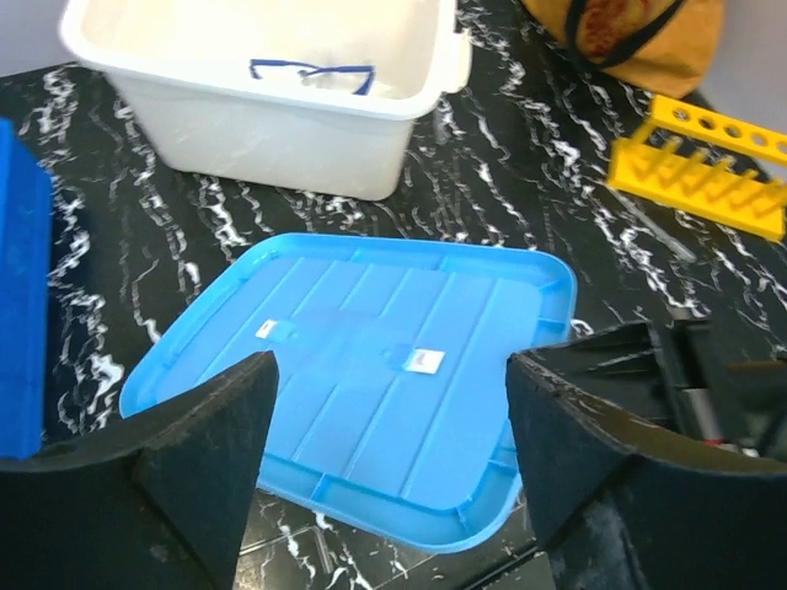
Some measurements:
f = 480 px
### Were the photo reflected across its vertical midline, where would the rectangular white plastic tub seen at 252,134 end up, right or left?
right

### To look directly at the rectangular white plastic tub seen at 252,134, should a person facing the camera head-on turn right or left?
right

